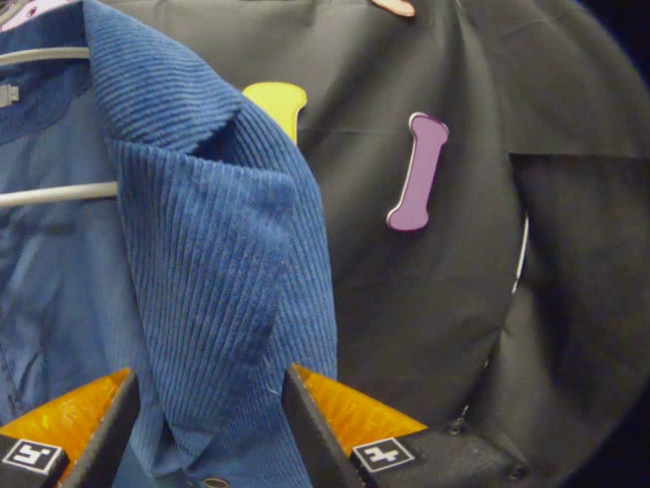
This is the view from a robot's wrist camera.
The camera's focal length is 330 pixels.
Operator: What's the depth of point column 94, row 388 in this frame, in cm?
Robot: around 9.0 cm
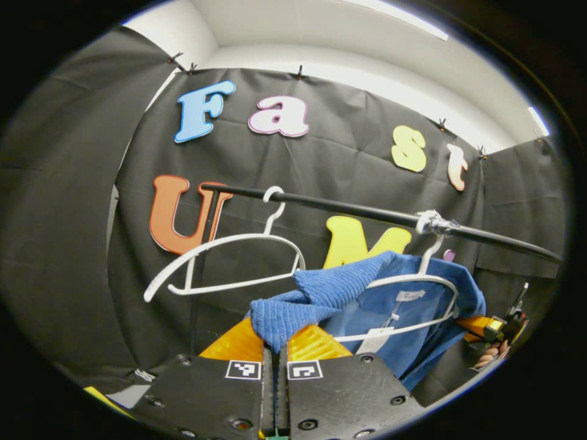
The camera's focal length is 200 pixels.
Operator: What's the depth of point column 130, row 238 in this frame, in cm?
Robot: around 53.8 cm
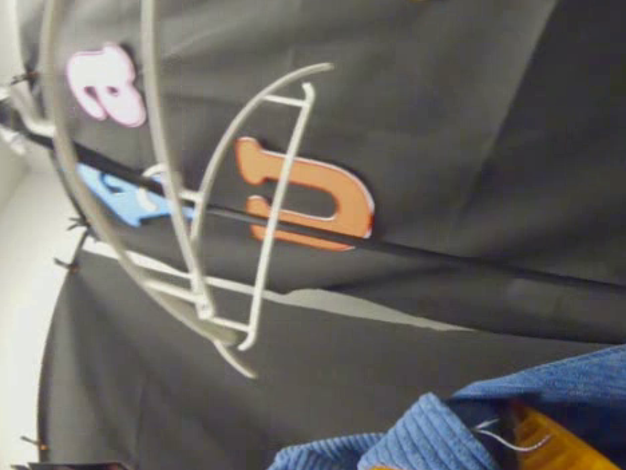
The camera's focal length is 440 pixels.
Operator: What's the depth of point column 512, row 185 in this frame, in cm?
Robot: around 64.1 cm
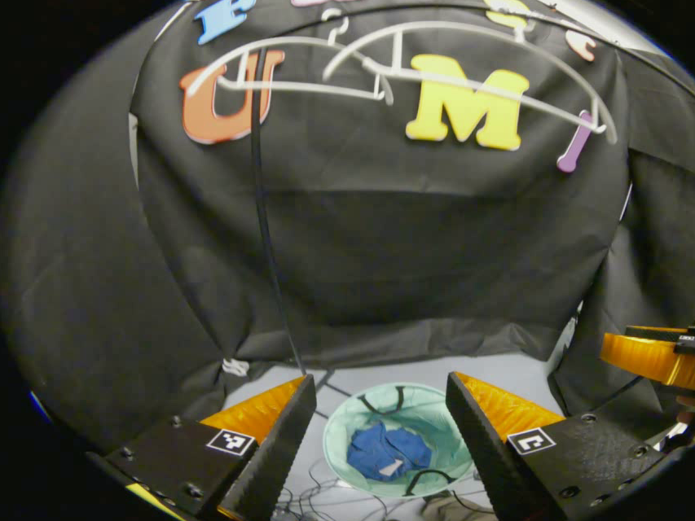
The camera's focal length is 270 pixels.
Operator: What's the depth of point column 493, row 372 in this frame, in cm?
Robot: around 92.7 cm
